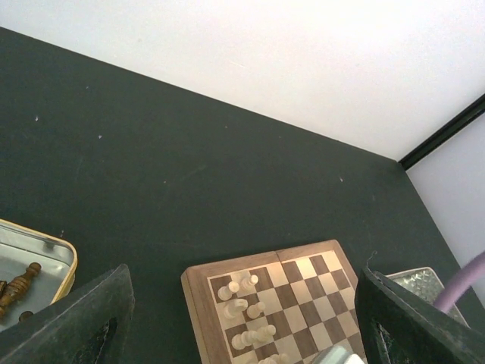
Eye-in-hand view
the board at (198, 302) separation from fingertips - 280 millimeters
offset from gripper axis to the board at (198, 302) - left 56 millimeters, then down 205 millimeters
